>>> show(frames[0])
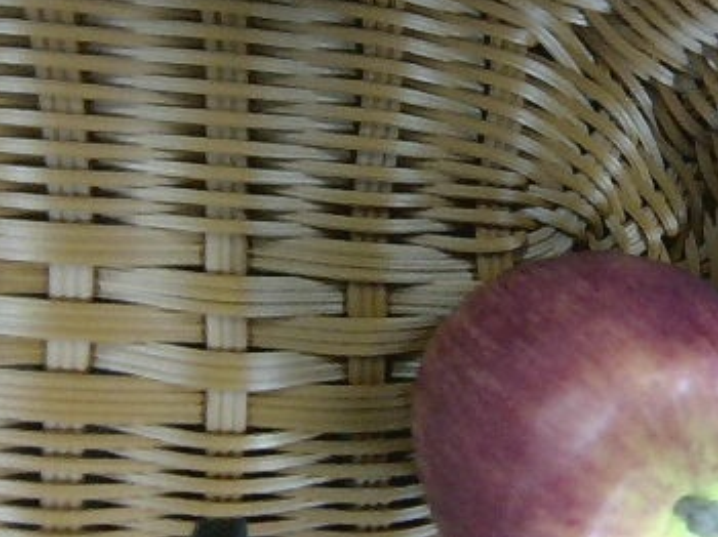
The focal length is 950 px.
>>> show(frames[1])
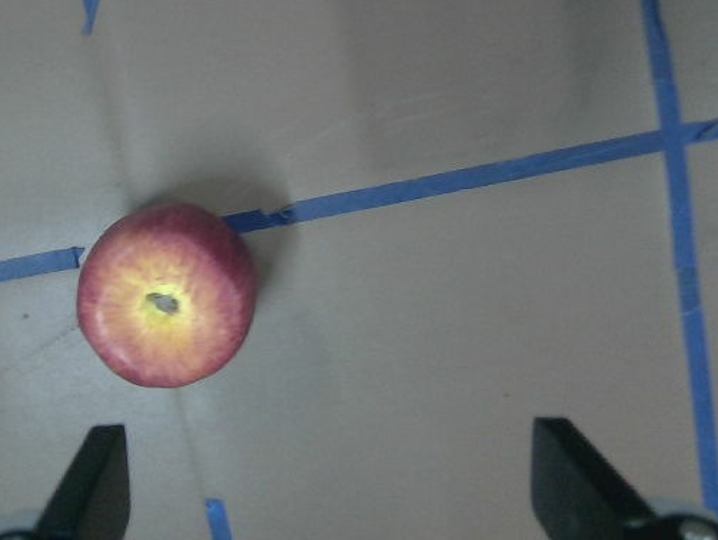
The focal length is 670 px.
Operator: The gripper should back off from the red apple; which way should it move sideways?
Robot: right
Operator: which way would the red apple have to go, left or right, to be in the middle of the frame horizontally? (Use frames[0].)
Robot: left
